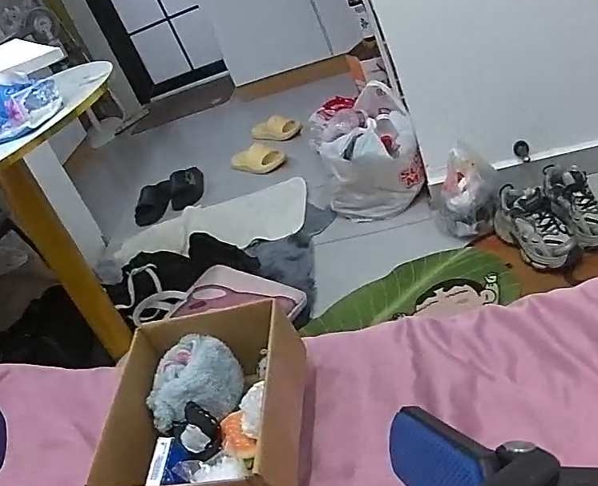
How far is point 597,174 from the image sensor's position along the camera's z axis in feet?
4.727

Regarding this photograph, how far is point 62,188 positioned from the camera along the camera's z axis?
74.51 inches

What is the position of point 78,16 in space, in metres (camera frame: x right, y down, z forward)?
(-1.180, -1.275, 3.003)

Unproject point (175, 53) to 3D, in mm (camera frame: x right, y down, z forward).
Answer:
(-649, -1046, 3136)

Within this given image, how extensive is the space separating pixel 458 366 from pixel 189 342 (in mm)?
263

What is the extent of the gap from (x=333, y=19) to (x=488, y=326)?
2177mm

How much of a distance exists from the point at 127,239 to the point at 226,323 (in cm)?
153.3

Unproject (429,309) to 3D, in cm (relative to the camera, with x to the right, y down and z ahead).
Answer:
(28.4, 14.1, 127.7)

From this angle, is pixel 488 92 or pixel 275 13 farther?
pixel 275 13

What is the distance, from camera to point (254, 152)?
2130 millimetres

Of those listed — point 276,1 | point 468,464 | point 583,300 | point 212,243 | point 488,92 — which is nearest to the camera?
point 468,464

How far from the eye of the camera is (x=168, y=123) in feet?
9.500

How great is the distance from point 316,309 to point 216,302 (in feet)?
0.769

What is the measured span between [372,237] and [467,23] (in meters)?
0.598

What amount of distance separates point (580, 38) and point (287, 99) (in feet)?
4.857

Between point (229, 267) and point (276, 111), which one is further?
point (276, 111)

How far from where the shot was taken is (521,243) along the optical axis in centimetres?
127.7

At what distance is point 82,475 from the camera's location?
0.584 meters

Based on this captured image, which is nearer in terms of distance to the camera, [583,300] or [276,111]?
[583,300]

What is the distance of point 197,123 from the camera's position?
9.040ft

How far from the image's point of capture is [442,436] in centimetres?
11.3

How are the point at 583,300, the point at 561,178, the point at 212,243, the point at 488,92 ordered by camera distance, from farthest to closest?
the point at 212,243 > the point at 488,92 > the point at 561,178 > the point at 583,300

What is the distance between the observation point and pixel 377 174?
1.518m
